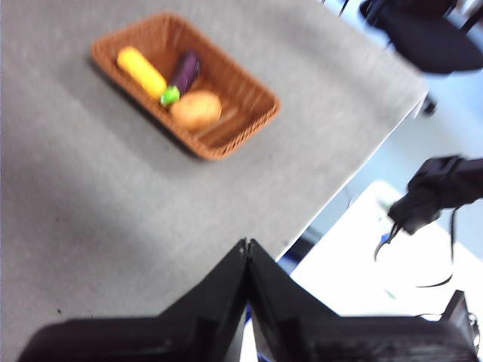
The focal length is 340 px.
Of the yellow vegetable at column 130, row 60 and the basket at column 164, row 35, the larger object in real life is the basket.
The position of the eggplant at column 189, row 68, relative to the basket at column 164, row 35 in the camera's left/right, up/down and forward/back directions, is 5.2 cm right, 7.4 cm down and 4.0 cm back.
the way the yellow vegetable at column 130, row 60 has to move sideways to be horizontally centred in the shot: right.
